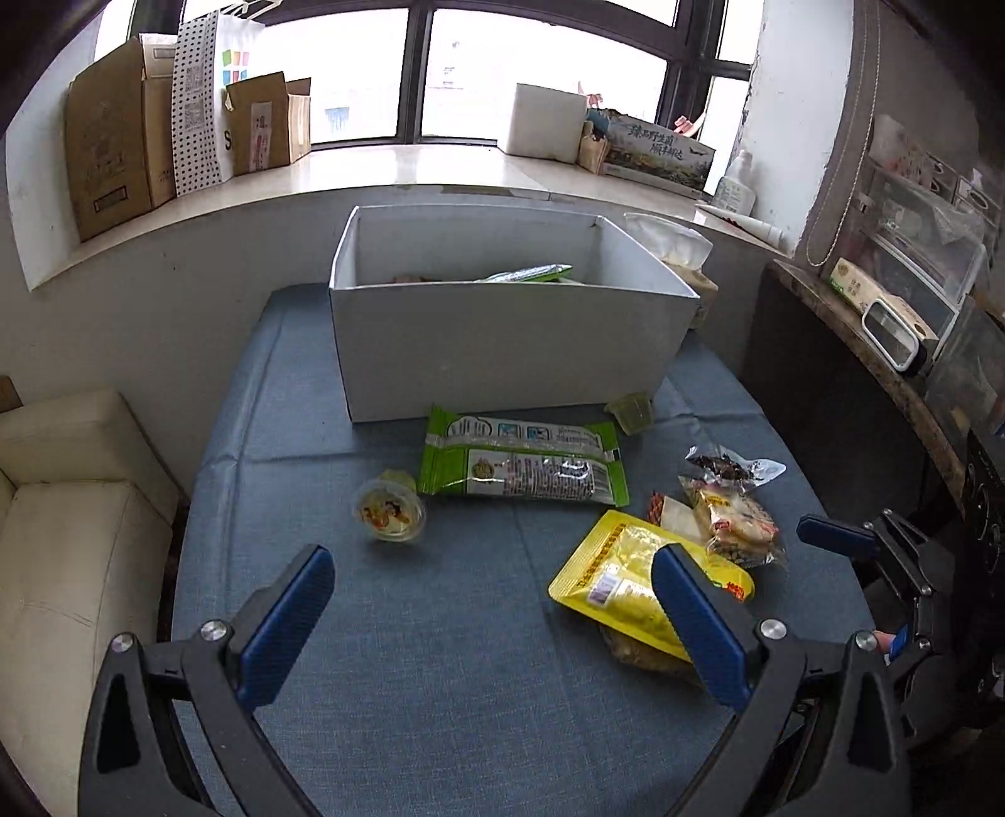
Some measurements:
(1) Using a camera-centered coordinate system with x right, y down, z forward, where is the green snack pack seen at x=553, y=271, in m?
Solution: (0.057, -0.165, 0.361)
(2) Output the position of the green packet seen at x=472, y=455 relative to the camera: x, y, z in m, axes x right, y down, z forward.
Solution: (-0.016, 0.014, 0.271)
